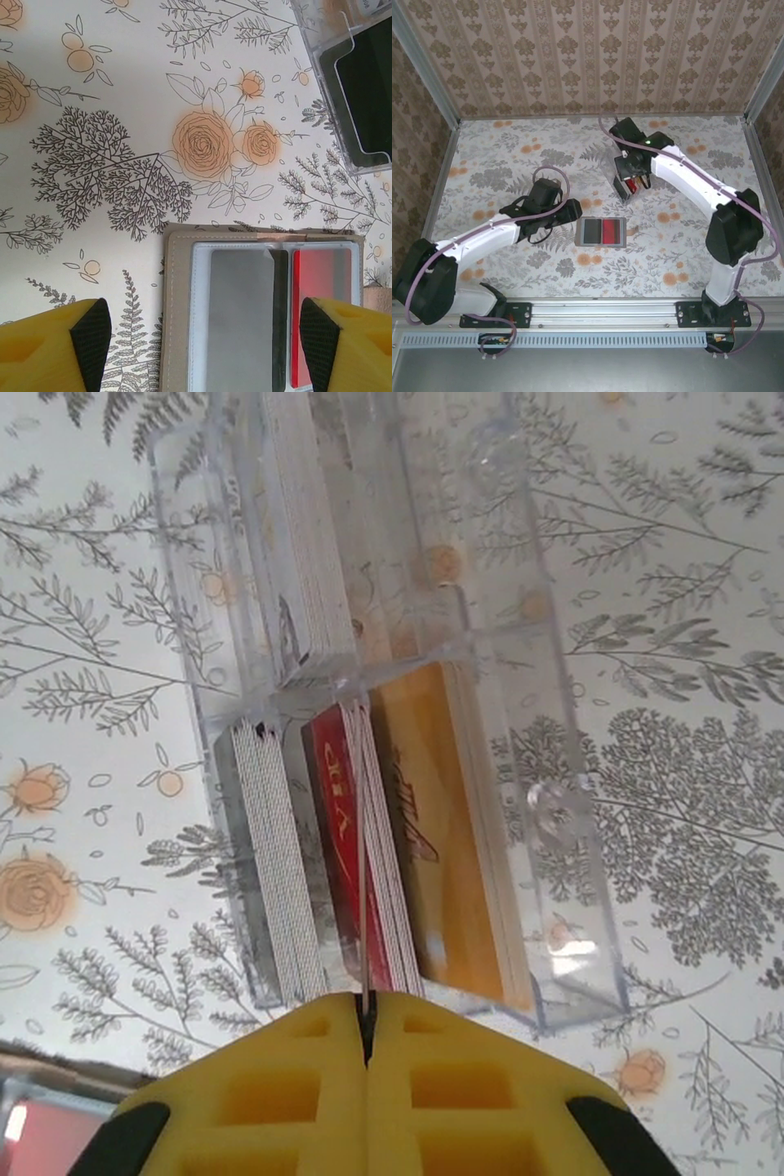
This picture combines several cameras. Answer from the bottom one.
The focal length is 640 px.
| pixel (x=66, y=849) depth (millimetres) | 229 |
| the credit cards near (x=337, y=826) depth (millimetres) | 191 |
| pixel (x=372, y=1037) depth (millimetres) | 76 |
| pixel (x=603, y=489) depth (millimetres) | 267 |
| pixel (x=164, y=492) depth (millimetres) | 238 |
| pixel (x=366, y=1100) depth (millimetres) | 63 |
